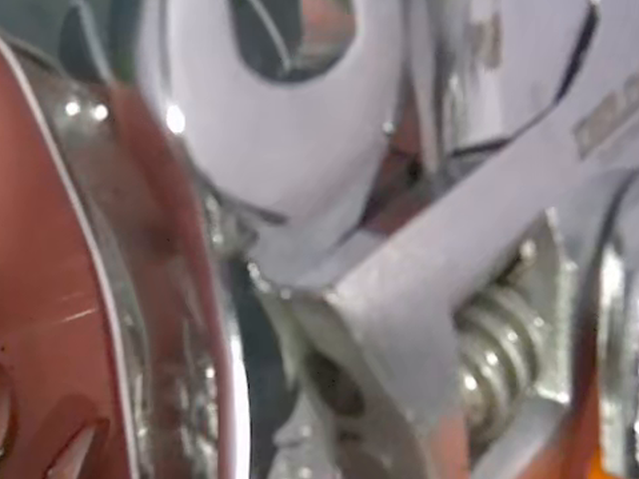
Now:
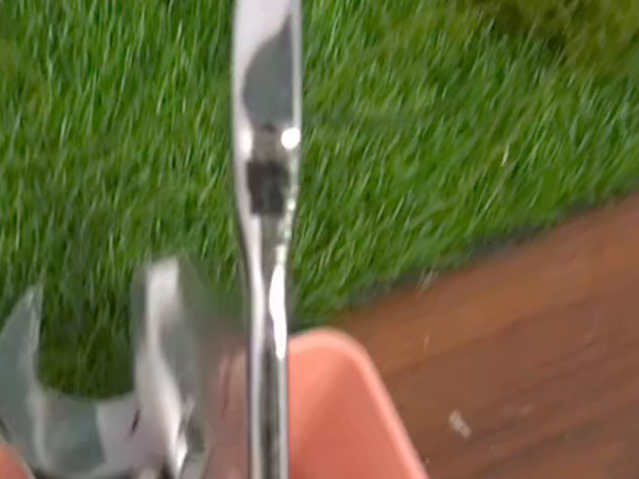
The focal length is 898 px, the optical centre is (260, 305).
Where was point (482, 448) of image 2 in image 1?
out of view
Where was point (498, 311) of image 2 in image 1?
out of view
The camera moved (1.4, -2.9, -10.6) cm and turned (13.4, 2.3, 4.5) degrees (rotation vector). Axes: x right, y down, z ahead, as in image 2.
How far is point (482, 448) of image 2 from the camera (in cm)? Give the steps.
Match in image 1: out of view, so can't triangulate
Depth by eye ~ 32.1 cm
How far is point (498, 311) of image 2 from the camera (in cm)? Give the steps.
Match in image 1: out of view, so can't triangulate
Depth by eye ~ 34.7 cm
